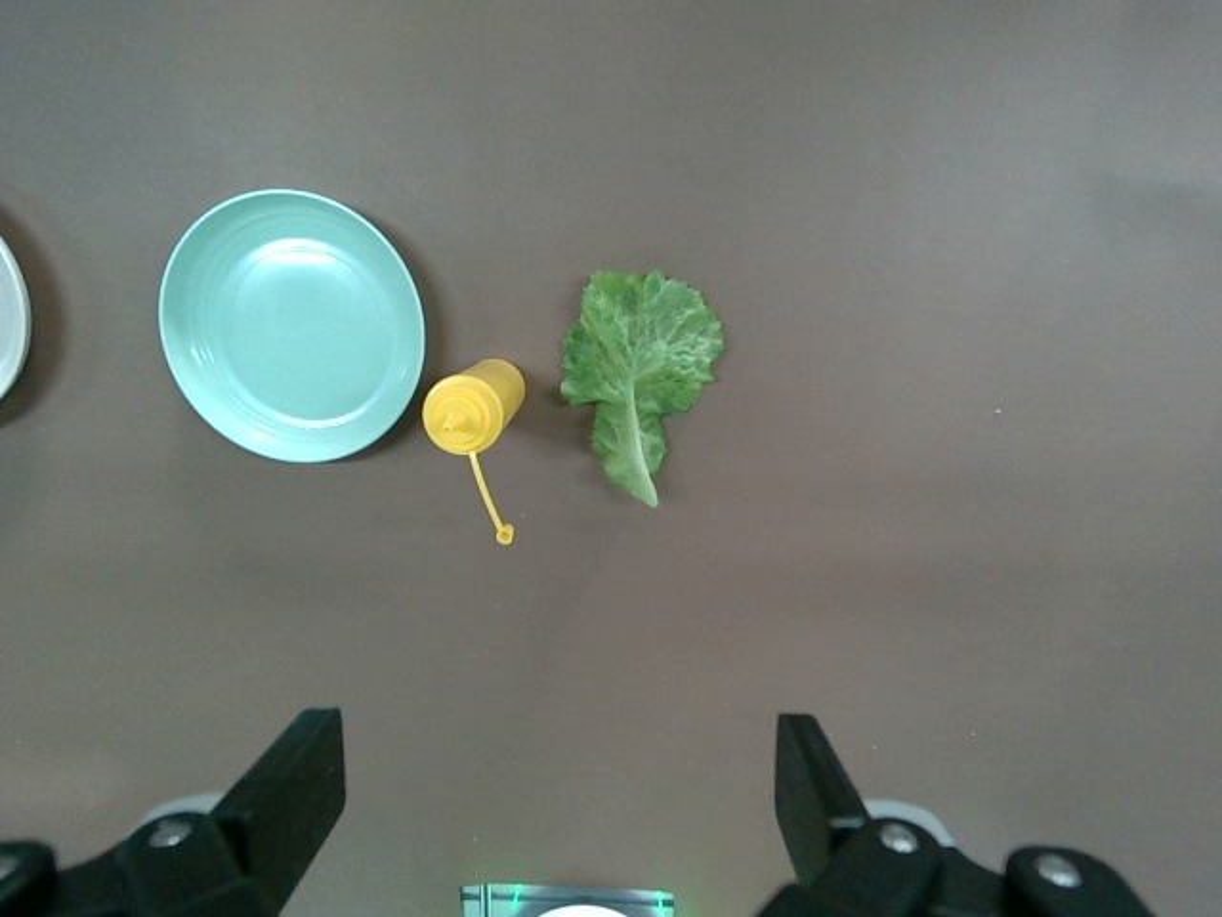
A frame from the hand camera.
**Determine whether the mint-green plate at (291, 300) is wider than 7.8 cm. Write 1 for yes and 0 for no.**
1

